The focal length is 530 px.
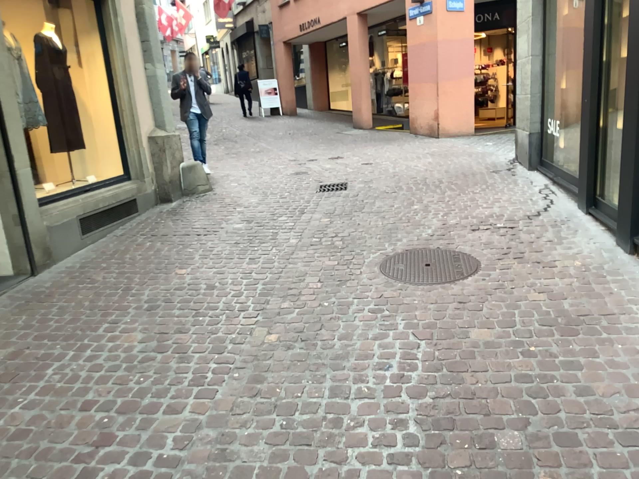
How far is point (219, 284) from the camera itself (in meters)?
3.84

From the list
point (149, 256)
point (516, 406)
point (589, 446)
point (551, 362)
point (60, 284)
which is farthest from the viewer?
point (149, 256)

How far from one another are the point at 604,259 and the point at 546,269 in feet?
1.37

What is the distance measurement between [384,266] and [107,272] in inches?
87.0

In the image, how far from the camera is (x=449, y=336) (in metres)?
2.79

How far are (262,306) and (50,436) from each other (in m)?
1.44

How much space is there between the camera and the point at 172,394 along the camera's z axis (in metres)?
2.56

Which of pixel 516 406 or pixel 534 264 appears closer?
pixel 516 406

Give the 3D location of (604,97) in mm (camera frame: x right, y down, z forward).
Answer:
(2331, -1145, 4250)

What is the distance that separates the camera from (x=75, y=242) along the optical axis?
4.73m

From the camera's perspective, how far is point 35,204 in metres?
4.30

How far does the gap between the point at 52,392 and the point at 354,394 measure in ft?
4.97

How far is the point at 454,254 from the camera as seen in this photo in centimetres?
396

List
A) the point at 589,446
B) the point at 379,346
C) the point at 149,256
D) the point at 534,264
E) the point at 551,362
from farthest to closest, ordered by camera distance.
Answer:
the point at 149,256
the point at 534,264
the point at 379,346
the point at 551,362
the point at 589,446

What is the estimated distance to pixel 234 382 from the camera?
261 cm

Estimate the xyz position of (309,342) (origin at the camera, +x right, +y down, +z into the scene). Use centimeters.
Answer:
(-2, 56, 291)

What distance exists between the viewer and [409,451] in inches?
79.1

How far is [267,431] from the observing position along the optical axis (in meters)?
2.22

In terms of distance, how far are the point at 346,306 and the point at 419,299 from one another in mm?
450

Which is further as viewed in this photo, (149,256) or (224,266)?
(149,256)

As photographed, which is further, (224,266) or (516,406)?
(224,266)

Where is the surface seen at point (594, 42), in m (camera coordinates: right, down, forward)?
(2.26, -1.59, 4.26)

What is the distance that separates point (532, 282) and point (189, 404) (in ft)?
7.15
